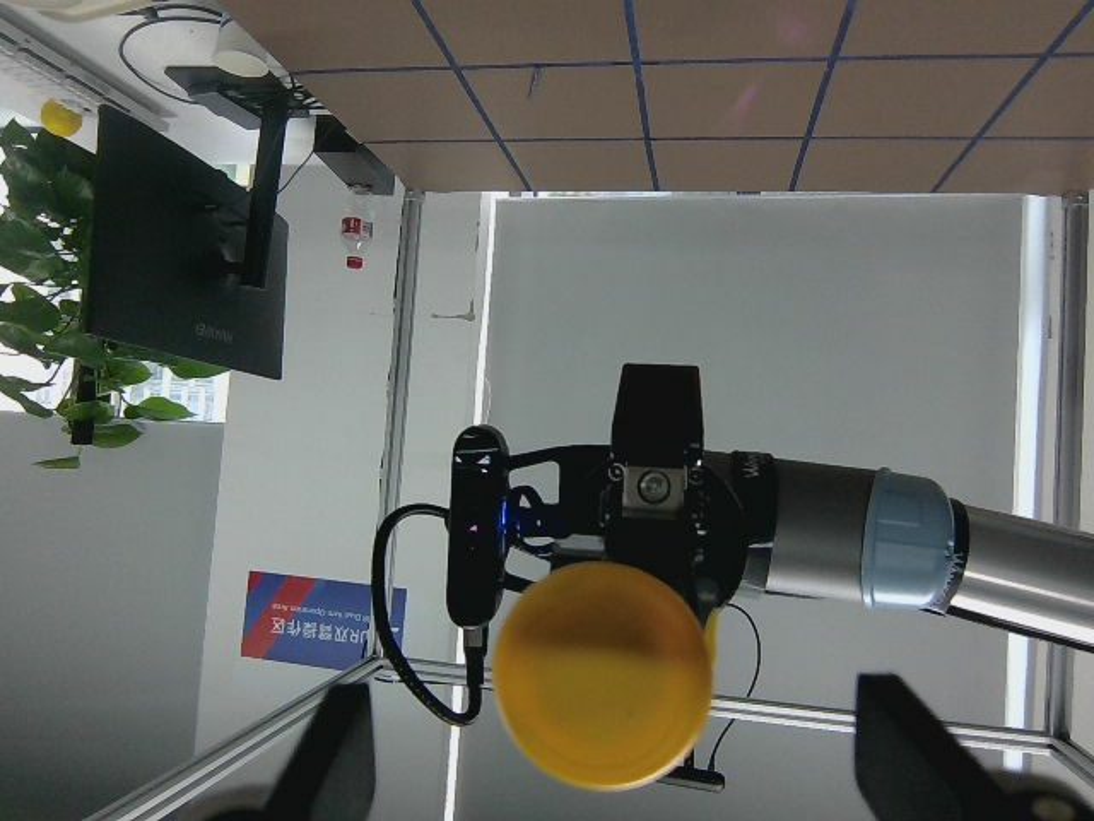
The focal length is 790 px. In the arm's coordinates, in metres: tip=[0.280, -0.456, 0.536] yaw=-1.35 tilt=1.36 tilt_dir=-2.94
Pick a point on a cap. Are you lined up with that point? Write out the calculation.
Cap: pixel (600, 678)
Going straight down, the gripper lands at: (617, 593)
Offset right in the picture ≈ -0.003 m
Offset up in the picture ≈ 0.007 m, after correcting for the viewing angle (in raw pixels, the point is below the landing spot)
Picture right, in the arm's axes = (cos(yaw), sin(yaw)) = (cos(-1.35), sin(-1.35)) = (0.219, -0.976)
Picture up, in the arm's axes = (-sin(yaw), cos(yaw)) = (0.976, 0.219)
Move = offset right × picture right + offset up × picture up = -0.003 × (0.219, -0.976) + 0.007 × (0.976, 0.219) = (0.006, 0.004) m
Goal = tip + move = (0.280, -0.456) + (0.006, 0.004) = (0.286, -0.452) m
Distance to move = √(0.006² + 0.004²) = 0.007 m
Lined up (within 0.02 m)? 0.007 < 0.02, so yes
